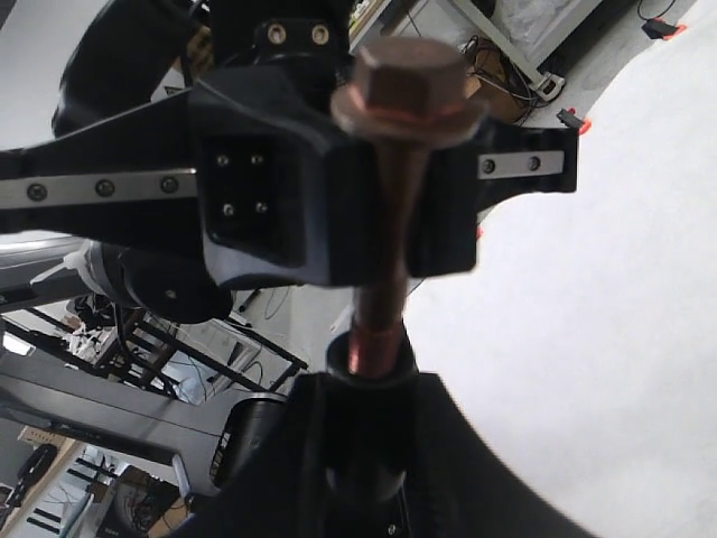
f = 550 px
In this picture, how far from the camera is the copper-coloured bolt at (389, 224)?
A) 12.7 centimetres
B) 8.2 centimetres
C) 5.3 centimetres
B

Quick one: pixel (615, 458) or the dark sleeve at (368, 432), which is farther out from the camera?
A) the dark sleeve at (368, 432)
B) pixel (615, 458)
B

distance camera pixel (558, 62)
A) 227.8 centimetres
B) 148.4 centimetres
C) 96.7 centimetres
A

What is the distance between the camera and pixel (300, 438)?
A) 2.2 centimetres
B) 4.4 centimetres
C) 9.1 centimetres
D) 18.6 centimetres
C

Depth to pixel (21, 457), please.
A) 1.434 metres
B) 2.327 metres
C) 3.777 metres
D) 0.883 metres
B

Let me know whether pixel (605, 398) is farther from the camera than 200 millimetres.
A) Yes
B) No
A

